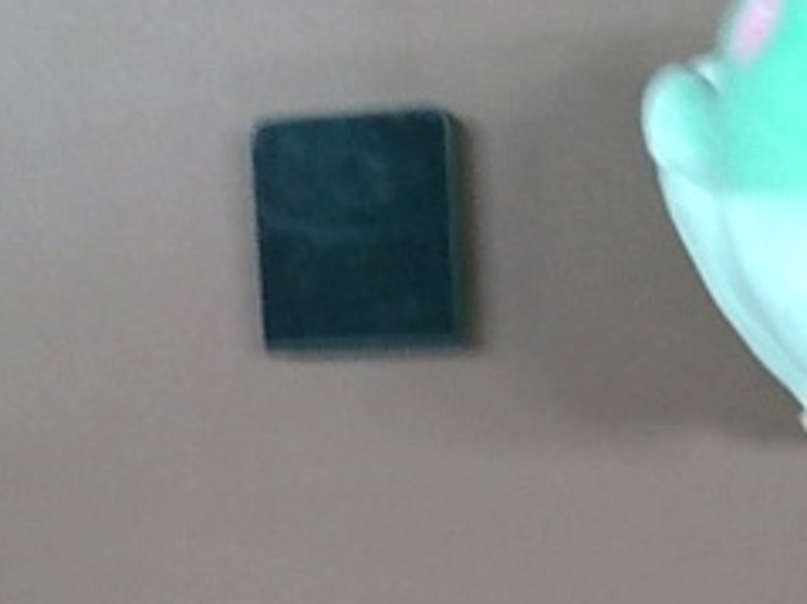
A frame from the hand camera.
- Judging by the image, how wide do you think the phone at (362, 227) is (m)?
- Around 0.074 m, I'd say.
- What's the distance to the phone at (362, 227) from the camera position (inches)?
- 17.9 in or so.
